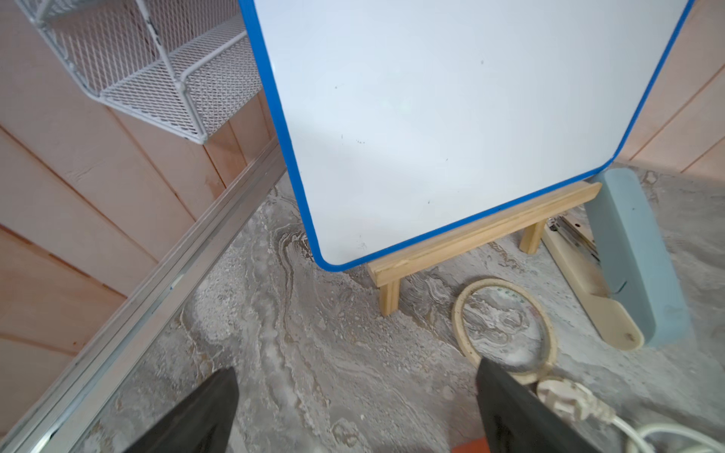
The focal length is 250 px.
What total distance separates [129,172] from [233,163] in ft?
0.49

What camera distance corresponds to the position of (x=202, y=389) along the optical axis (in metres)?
0.08

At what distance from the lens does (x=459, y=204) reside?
0.663 ft

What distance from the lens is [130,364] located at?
23.3 cm

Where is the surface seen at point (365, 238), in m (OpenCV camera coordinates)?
(0.007, 0.005, 0.186)

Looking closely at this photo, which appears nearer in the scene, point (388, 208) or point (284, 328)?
point (388, 208)

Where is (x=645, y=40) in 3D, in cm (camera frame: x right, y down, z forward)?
(20.9, -12.9, 18.3)

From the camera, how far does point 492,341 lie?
0.25m

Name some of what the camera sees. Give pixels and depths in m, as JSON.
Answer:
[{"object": "blue-framed whiteboard", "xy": [450, 117], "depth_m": 0.161}, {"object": "wooden easel", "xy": [486, 231], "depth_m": 0.206}]

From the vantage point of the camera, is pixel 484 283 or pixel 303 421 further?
pixel 484 283

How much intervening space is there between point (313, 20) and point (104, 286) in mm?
338

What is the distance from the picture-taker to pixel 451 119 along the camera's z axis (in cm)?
16.1

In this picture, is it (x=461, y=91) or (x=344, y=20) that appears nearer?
(x=344, y=20)

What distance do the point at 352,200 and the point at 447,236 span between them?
90 millimetres

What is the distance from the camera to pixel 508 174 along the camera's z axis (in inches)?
8.00

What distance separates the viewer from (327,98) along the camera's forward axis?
131 millimetres

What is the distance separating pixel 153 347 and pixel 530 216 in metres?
0.36

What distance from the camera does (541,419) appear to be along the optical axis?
2.53 inches
